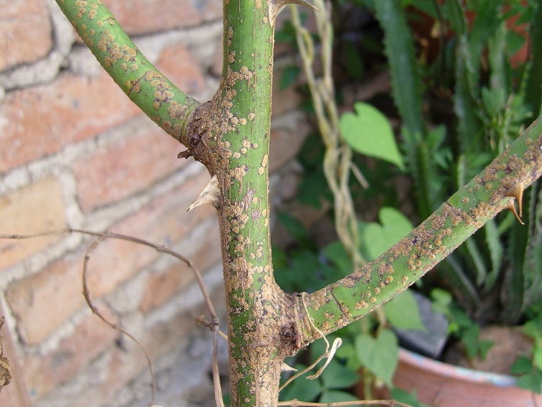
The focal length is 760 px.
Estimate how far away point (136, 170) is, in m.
0.51
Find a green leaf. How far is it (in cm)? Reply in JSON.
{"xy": [370, 134], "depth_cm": 53.1}
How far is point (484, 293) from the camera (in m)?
0.58
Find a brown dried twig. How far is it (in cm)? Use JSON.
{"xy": [344, 403], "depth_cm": 37.9}
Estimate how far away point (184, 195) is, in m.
0.56
